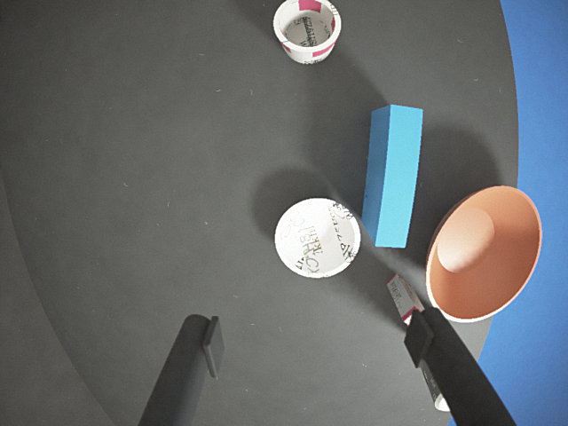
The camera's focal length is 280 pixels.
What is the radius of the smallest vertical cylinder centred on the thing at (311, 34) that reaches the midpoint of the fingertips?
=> About 16.5 cm
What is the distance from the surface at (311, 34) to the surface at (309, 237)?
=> About 22.0 cm
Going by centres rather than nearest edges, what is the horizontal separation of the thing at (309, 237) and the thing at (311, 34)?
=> About 20.5 cm
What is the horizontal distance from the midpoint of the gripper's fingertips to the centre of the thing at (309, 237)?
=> About 4.0 cm
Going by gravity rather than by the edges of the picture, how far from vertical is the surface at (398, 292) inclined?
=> About 0°
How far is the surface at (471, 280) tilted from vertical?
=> About 39°
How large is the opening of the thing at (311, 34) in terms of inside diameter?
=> About 4.9 cm
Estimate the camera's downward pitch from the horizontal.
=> About 73°
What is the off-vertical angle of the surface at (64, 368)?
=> About 0°
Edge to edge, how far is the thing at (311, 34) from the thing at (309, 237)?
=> About 13.4 cm
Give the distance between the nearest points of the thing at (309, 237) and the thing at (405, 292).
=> About 6.8 cm
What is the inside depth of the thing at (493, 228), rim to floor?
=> About 5.6 cm
